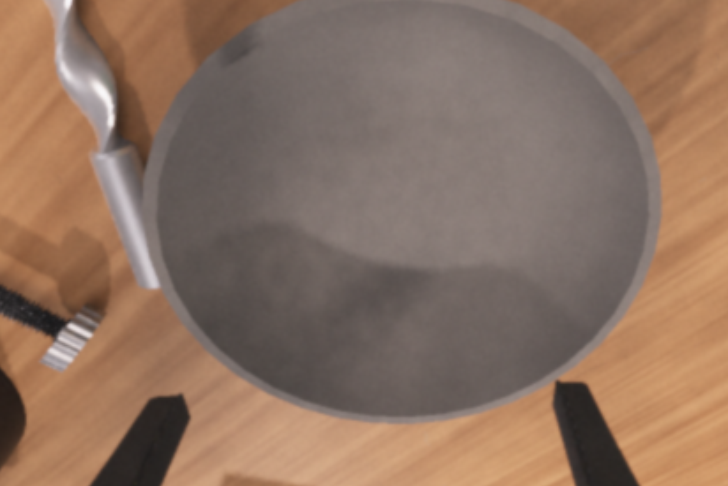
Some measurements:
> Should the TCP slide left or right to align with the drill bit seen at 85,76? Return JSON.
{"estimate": "left"}
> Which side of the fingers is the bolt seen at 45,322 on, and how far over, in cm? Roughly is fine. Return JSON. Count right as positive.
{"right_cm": -10}
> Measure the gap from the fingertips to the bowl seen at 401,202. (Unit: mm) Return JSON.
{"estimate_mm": 60}
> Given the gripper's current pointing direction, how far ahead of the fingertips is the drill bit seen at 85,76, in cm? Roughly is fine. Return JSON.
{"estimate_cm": 5}
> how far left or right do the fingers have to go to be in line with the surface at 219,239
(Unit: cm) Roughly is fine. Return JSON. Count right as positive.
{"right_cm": -4}
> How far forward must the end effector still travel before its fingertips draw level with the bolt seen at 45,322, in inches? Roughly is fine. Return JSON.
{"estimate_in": 2}
